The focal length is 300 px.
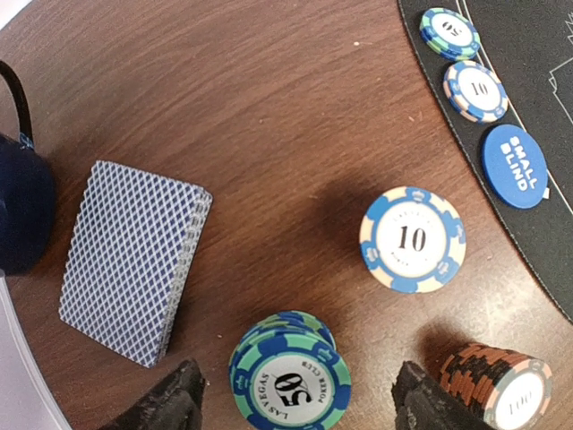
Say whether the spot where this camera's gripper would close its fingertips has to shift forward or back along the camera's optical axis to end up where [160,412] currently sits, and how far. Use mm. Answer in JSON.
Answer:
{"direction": "back", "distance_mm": 30}

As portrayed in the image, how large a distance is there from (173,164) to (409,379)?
5.55 inches

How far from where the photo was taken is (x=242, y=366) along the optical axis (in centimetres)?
8.9

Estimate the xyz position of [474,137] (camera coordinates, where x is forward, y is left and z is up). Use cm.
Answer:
(14.0, -9.7, 4.7)

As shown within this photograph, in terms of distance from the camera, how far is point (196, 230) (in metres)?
0.133

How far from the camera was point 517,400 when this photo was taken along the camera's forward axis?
8.6 centimetres

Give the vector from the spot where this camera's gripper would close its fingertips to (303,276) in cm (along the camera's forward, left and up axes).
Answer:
(4.3, -0.3, 2.9)

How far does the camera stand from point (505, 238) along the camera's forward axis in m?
0.135

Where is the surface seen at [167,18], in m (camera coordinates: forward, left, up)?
(0.159, 0.086, 0.139)

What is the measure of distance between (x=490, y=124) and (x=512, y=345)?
0.407ft

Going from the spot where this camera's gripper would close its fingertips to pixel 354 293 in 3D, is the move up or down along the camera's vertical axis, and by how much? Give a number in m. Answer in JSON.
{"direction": "up", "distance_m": 0.021}

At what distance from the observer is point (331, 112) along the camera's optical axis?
0.478ft

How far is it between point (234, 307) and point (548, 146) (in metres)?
0.206

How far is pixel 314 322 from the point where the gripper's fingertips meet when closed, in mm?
34

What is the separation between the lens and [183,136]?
14.6 cm

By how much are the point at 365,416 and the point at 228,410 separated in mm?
68

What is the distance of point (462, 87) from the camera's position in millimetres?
137

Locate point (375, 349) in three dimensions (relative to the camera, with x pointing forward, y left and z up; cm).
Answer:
(13.0, -3.8, -5.9)

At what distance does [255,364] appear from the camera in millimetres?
89

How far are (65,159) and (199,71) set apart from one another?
100 mm

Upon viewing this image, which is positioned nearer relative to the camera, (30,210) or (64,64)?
(30,210)

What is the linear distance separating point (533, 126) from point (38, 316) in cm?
33.0

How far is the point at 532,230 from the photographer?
5.21 inches

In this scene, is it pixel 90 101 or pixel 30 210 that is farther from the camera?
pixel 90 101
